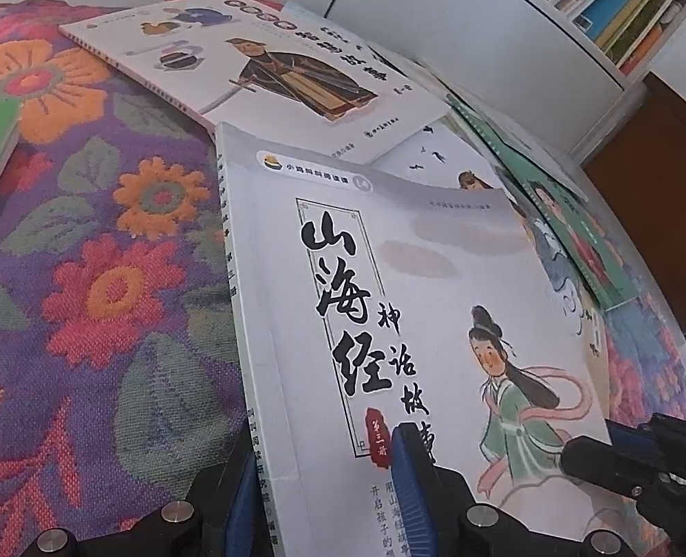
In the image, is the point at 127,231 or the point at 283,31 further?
the point at 283,31

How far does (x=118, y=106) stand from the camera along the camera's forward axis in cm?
18.2

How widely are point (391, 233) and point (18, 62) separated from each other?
9.31 inches

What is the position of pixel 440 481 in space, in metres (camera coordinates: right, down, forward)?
(0.023, 0.046, 0.088)

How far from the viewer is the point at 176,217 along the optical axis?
0.504 ft

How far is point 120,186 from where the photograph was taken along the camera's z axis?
149 mm

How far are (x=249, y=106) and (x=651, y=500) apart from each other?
0.258m

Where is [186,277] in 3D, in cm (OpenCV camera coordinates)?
(-5.4, -0.1, 13.8)

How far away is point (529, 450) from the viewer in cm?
15.2

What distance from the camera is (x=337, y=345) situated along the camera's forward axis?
13.5 centimetres

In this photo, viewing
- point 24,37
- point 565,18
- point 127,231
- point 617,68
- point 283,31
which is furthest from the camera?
point 617,68

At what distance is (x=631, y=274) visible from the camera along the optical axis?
1.298 ft

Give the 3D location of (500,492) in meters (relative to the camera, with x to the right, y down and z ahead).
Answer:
(0.060, 0.078, 0.135)

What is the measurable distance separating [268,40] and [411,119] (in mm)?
112

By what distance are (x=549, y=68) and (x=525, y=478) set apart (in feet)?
1.959

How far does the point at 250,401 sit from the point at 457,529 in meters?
0.064

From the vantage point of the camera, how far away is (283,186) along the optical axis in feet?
0.522

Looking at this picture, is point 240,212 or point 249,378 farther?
point 240,212

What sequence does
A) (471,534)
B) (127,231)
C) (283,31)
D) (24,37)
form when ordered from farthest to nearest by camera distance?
(283,31), (24,37), (127,231), (471,534)

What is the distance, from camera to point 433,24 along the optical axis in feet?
1.502

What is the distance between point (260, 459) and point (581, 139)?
0.765 meters

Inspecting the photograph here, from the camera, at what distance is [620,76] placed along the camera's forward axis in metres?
0.535

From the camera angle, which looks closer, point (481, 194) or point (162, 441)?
point (162, 441)
